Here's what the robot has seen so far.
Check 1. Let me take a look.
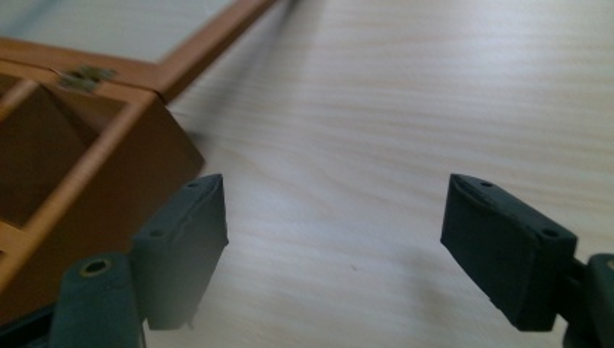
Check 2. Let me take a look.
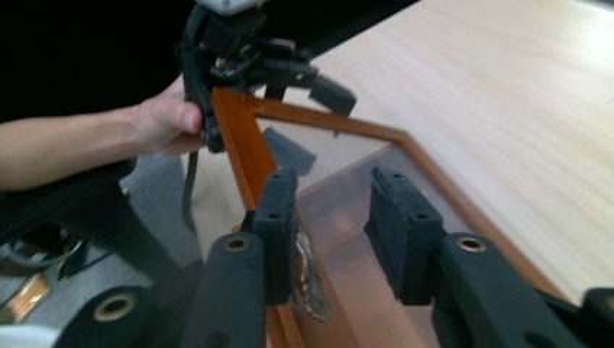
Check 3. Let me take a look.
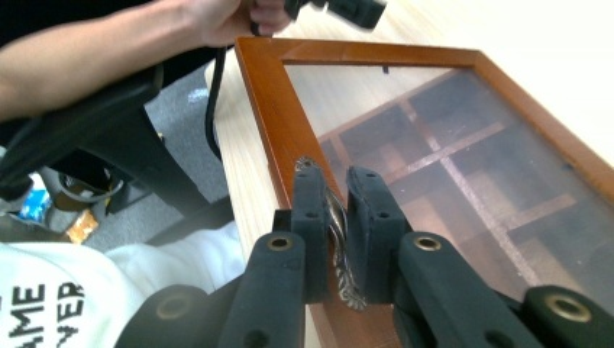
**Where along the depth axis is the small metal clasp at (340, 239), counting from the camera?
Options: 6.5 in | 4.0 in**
4.0 in

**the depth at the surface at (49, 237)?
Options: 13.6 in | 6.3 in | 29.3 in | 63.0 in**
63.0 in

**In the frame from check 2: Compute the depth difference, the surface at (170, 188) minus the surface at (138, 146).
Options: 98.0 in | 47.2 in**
47.2 in

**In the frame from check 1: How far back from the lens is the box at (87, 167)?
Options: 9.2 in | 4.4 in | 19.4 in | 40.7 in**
4.4 in

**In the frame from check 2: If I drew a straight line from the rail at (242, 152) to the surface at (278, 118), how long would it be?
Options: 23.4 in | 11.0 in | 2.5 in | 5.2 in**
2.5 in

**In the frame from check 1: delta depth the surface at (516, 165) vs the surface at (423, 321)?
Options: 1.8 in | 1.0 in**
1.0 in

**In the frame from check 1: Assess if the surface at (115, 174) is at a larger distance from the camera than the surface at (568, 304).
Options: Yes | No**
Yes

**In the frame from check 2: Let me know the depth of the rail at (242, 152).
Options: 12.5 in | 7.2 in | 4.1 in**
7.2 in

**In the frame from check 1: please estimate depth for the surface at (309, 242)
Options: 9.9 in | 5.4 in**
5.4 in

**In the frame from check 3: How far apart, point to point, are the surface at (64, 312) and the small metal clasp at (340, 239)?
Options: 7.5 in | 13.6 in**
13.6 in

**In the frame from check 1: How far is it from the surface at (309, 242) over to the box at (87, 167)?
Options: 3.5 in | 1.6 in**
3.5 in

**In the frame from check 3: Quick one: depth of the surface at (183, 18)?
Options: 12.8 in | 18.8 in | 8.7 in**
12.8 in

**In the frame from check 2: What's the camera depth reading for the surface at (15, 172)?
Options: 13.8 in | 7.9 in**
13.8 in

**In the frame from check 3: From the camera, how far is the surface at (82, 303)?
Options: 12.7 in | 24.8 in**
12.7 in

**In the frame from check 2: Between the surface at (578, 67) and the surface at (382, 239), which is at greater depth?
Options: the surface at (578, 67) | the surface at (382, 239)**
the surface at (578, 67)

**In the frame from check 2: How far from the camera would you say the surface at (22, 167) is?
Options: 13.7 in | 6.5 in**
13.7 in

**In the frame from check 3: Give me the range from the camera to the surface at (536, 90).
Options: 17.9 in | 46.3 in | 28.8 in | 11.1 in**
11.1 in

